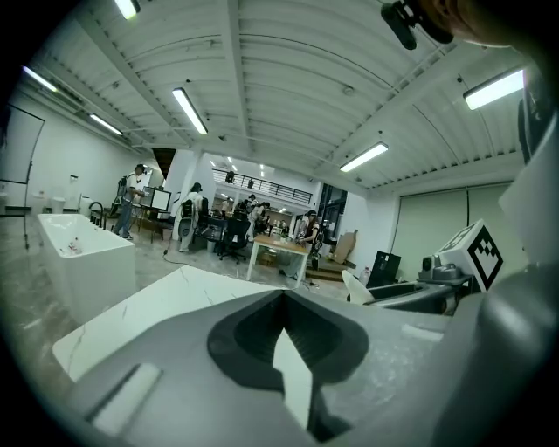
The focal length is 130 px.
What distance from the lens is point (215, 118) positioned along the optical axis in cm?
205.8

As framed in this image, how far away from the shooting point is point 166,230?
8.766 ft

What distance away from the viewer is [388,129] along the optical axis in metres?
1.387

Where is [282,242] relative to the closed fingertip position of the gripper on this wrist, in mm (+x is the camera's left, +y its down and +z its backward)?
(-24, 312, -2446)

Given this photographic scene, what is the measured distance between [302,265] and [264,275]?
0.853 meters

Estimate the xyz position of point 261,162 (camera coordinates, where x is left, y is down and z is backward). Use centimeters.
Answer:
(52.0, -164.2, -333.2)

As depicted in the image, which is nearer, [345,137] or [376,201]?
[345,137]

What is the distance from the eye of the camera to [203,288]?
48.7 cm

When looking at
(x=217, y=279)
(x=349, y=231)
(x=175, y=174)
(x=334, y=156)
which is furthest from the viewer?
(x=349, y=231)

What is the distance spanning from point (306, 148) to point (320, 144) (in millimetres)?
401

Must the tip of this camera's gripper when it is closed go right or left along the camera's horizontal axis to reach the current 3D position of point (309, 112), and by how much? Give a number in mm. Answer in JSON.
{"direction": "right", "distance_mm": 431}

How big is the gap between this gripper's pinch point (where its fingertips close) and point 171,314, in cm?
44.5

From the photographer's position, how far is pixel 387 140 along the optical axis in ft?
5.294

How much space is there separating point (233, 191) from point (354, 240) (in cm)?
453.2

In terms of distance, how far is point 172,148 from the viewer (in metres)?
3.125

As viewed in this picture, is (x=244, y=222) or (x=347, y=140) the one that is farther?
(x=244, y=222)

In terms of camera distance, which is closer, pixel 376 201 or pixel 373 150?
pixel 373 150

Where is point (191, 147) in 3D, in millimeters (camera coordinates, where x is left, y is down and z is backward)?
(2508, -2161, -2977)

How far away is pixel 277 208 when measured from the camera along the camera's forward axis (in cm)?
489.4

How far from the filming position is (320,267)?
3.321 meters

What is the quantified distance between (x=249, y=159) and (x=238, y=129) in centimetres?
89.1

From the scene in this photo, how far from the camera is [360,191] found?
145.96 inches

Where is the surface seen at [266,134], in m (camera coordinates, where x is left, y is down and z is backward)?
(0.299, -1.885, -2.469)

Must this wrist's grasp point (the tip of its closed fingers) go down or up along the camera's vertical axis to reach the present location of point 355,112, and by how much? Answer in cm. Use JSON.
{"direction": "up", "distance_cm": 161.7}

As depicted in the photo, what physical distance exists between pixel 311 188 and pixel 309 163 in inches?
58.38

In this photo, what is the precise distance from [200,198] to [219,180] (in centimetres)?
237.0

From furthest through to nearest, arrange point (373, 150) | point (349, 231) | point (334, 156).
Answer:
1. point (349, 231)
2. point (334, 156)
3. point (373, 150)
